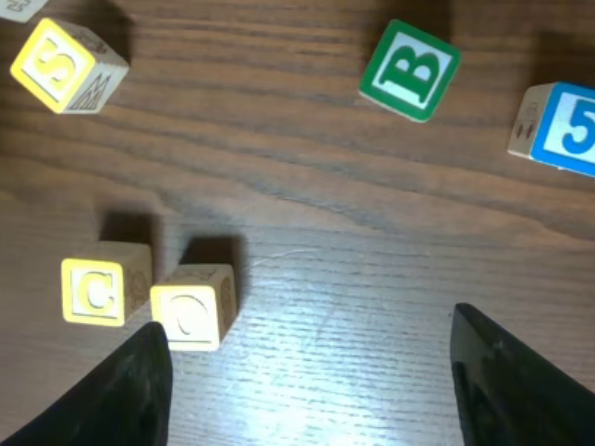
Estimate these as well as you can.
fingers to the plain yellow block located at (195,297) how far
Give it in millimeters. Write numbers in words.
One hundred eighteen millimetres.

